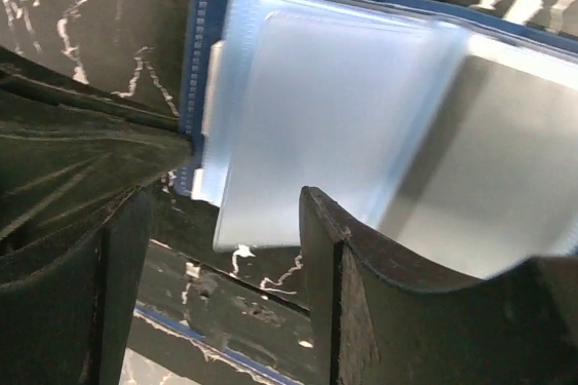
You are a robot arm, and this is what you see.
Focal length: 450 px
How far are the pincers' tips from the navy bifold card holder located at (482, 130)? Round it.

3 inches

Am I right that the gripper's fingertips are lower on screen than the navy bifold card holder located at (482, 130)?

yes

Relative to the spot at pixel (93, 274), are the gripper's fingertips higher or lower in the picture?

higher

